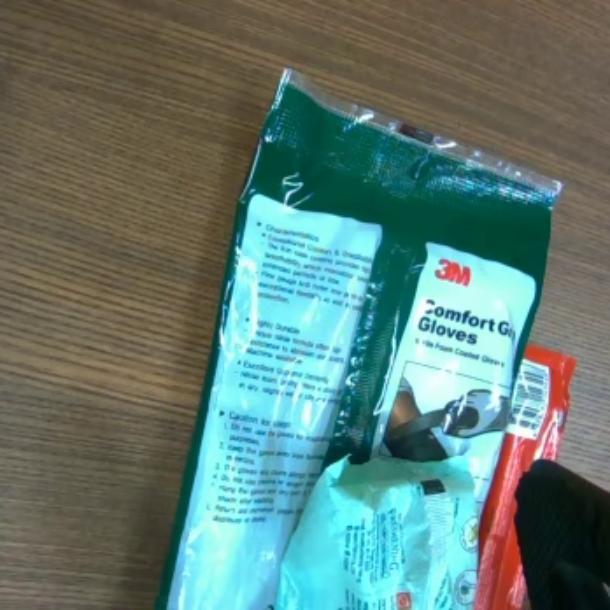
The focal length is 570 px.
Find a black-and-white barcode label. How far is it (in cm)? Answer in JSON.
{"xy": [530, 388], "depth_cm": 23.8}
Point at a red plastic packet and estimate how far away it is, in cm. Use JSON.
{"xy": [530, 444], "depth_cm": 23.8}
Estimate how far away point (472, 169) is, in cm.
22.9
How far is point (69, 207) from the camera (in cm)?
19.8
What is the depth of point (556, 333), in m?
0.256
